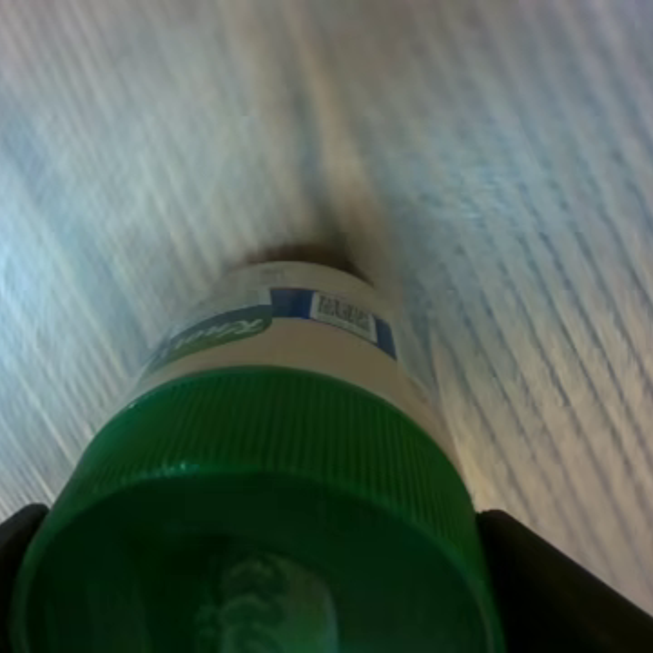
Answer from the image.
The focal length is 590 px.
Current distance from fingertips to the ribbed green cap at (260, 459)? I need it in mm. 36
